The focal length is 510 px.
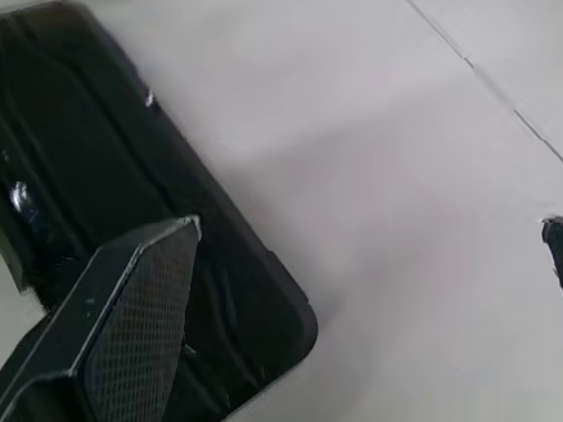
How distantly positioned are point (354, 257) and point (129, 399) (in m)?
0.163

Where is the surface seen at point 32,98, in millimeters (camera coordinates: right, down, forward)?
(-99, -45, 207)

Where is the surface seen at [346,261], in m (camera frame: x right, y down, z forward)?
(0.029, 0.022, 0.222)

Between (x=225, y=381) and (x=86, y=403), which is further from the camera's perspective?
(x=225, y=381)

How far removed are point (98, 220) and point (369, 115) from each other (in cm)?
15.3

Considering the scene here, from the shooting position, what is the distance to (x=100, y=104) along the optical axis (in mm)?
213

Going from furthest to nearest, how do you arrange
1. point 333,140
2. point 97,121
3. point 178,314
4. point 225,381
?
1. point 333,140
2. point 97,121
3. point 225,381
4. point 178,314

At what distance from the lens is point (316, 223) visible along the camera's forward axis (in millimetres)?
230

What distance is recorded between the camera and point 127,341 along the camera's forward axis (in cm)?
6.9

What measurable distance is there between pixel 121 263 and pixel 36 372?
0.064 feet

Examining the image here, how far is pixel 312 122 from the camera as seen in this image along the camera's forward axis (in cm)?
26.1

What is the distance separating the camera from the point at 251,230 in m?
0.198

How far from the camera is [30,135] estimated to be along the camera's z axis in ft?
0.650

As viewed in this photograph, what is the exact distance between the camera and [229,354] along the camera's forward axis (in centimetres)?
16.8

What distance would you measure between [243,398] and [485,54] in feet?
0.880

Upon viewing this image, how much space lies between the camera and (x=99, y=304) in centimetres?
6.6

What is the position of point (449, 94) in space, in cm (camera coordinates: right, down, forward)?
(10.0, -6.9, 29.6)

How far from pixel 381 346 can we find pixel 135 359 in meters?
0.149

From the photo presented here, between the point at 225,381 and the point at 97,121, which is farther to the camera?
the point at 97,121

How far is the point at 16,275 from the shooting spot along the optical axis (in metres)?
0.186

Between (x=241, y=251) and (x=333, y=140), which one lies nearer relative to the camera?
(x=241, y=251)

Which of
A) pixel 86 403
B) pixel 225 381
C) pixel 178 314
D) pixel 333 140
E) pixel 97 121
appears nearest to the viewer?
pixel 86 403

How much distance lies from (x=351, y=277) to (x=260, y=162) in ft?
0.227
